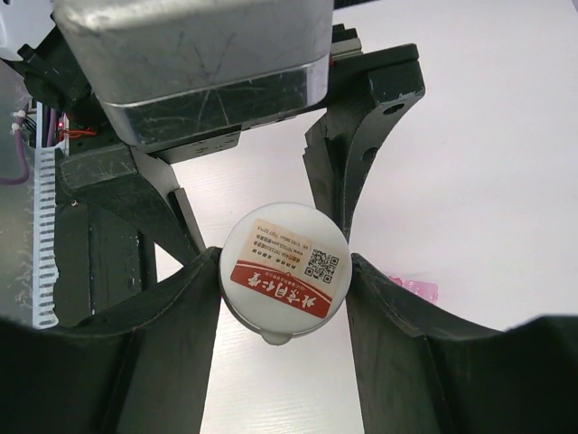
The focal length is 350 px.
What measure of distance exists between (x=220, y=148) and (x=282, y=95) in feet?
0.43

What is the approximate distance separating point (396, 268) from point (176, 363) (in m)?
0.39

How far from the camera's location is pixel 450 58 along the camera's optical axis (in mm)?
534

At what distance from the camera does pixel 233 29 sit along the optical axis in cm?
5.3

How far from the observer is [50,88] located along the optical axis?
361 mm

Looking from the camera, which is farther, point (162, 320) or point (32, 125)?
point (32, 125)

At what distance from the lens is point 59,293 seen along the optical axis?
0.42 m

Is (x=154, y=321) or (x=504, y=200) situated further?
(x=504, y=200)

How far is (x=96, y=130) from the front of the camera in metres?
0.46

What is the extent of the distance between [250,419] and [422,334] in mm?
393

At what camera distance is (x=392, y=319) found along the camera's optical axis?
80mm

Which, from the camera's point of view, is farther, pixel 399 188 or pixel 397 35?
pixel 397 35

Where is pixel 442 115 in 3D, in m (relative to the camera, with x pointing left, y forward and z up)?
(-0.218, 0.506, 0.146)

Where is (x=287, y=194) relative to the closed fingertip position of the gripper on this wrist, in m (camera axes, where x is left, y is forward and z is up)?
(0.001, 0.315, 0.046)

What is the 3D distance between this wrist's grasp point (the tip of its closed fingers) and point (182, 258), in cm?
5.2

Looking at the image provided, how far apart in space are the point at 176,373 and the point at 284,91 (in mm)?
73

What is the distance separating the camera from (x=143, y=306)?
8.6 centimetres

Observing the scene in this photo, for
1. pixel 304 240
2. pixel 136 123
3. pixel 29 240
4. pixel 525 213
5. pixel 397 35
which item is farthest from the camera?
pixel 397 35

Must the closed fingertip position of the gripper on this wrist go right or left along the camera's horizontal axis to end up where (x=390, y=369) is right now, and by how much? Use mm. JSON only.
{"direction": "right", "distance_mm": 26}

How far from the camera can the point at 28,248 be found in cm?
43.2

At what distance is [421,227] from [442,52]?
28.2 centimetres

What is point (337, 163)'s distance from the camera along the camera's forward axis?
0.536 feet

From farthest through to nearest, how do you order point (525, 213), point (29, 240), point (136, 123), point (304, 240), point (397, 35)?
point (397, 35)
point (525, 213)
point (29, 240)
point (304, 240)
point (136, 123)

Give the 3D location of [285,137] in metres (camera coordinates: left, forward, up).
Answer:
(0.006, 0.487, 0.108)

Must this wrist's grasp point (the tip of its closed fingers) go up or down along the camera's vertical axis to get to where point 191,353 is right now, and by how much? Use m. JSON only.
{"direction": "down", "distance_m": 0.022}

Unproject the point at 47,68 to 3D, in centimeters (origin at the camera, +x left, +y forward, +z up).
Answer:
(24.0, 34.6, 14.6)

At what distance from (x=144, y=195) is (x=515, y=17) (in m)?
0.68
